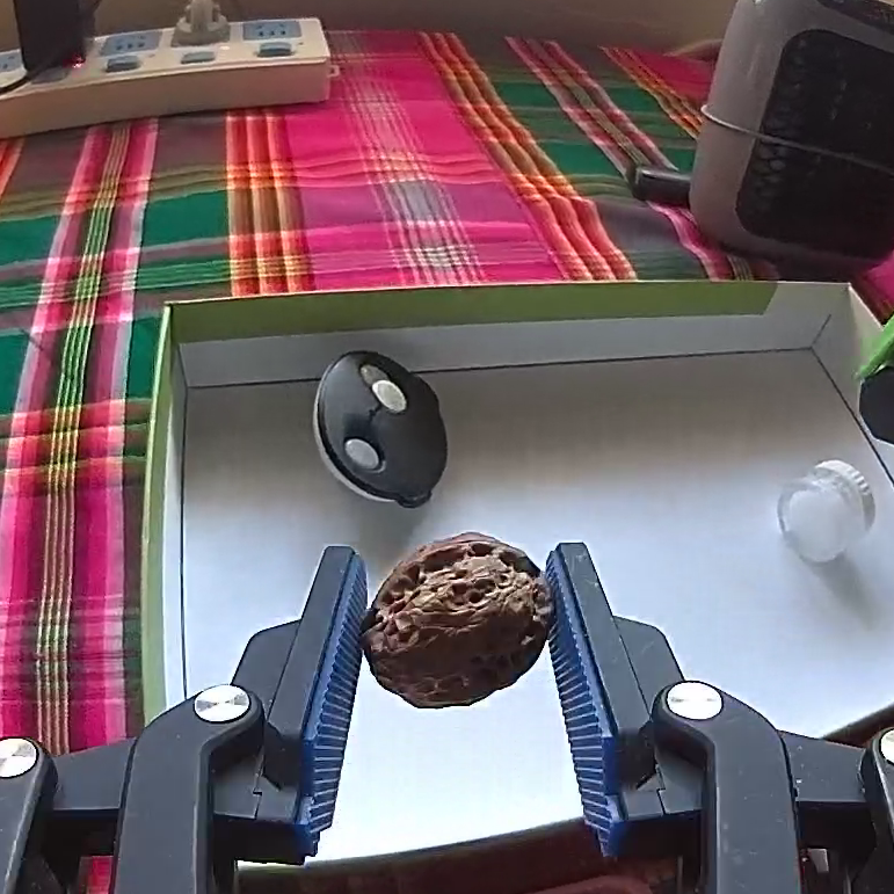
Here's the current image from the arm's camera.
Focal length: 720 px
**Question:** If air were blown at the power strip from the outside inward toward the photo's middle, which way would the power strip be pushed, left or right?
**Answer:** Right

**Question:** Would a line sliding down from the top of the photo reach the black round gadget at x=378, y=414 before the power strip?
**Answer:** No

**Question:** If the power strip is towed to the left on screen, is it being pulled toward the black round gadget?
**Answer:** No

